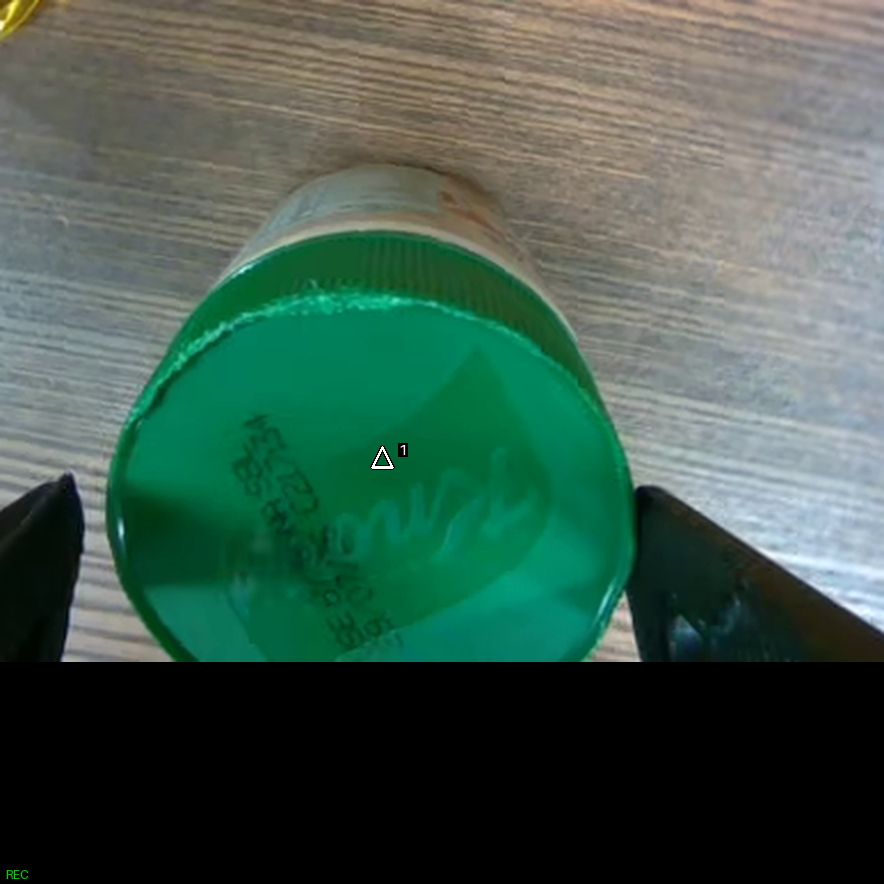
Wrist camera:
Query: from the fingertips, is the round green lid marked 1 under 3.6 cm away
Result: yes
